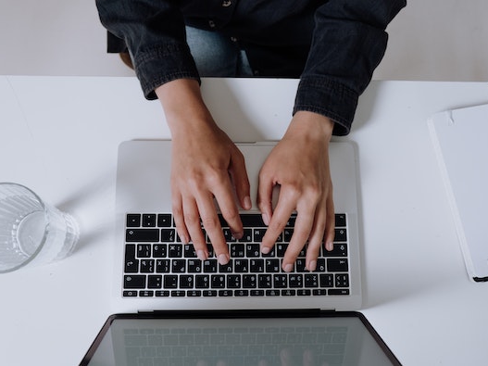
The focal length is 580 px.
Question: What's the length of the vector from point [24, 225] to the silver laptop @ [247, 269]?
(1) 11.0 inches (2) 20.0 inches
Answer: (1)

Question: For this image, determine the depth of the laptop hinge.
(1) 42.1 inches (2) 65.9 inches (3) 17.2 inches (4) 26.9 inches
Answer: (4)

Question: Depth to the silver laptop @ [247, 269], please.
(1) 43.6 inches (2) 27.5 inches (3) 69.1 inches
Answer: (2)

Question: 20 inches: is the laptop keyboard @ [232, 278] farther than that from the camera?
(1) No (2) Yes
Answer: (2)

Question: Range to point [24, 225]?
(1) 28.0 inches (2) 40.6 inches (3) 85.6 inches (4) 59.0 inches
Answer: (1)

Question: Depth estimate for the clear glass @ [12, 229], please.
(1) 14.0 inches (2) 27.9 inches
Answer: (2)

